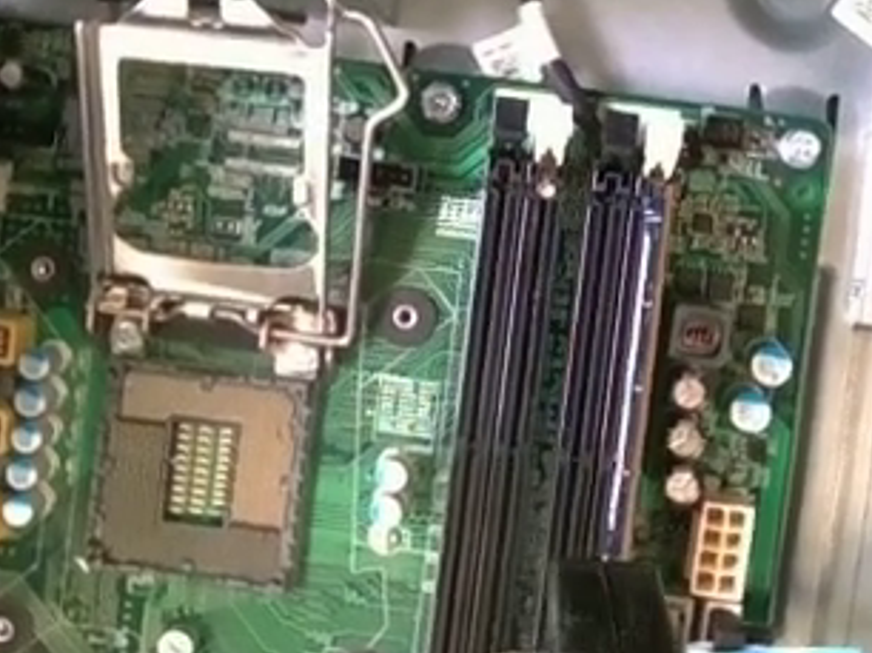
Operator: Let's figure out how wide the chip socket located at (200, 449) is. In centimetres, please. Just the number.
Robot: 3.9
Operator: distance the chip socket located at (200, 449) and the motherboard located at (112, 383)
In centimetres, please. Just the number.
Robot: 2.2
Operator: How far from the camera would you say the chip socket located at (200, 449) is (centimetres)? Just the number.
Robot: 22.7
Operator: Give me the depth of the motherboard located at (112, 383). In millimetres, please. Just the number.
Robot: 225
